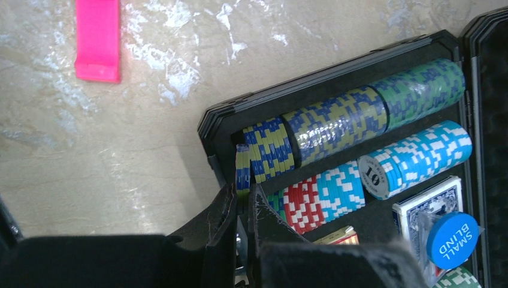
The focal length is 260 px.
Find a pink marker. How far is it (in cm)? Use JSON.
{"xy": [97, 12], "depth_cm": 17.0}
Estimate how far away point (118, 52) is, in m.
0.18
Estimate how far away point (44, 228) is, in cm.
19.9
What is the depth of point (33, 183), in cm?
19.1
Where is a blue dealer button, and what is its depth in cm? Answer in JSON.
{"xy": [454, 234], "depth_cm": 20.6}
